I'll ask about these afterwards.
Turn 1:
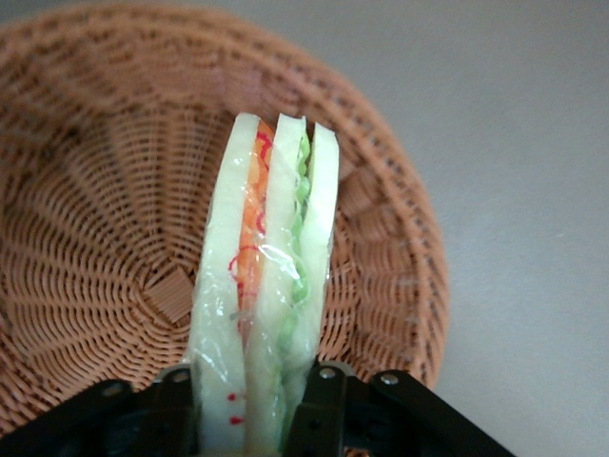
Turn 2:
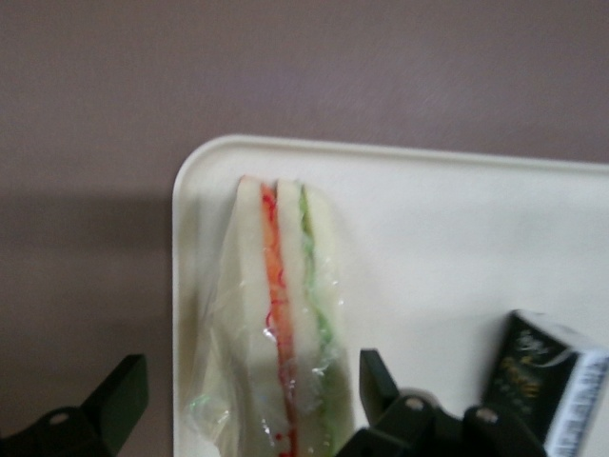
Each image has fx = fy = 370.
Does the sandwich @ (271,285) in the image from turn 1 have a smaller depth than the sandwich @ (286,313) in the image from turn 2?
Yes
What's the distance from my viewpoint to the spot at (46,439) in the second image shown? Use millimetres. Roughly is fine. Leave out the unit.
93
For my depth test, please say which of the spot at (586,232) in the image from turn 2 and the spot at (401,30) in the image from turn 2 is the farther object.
spot at (586,232) in the image from turn 2
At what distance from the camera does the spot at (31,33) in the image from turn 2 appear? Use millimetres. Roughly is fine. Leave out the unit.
181
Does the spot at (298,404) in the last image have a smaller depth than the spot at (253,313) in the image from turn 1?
No
